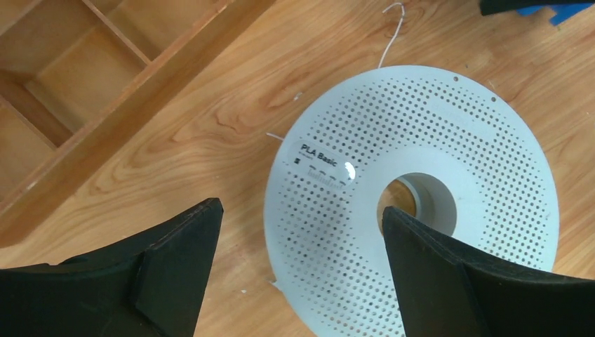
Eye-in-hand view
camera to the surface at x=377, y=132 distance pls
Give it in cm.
19.8

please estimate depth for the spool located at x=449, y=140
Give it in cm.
20.1

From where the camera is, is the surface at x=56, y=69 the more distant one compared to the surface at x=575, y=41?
no

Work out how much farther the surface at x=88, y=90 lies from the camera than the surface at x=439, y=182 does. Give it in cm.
4.4

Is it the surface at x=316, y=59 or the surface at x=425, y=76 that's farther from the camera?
surface at x=316, y=59

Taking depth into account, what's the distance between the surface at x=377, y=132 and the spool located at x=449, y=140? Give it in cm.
4.9

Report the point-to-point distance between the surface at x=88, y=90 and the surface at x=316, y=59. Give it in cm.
19.1

